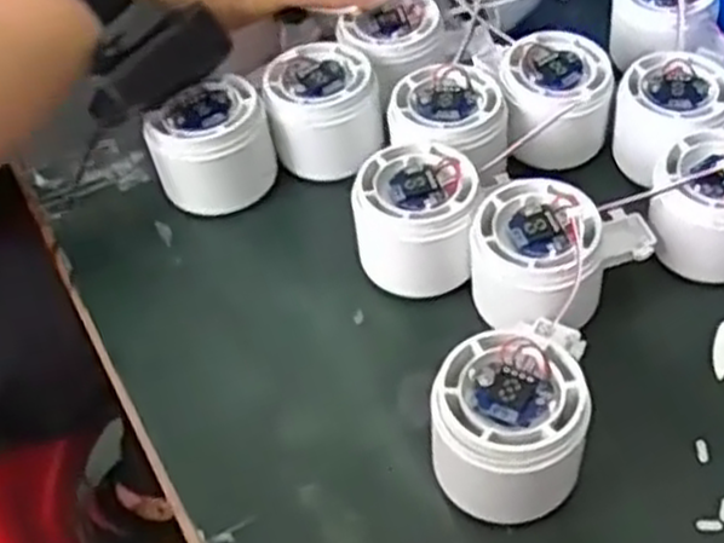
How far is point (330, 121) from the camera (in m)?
0.465
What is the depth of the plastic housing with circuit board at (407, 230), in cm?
43.4
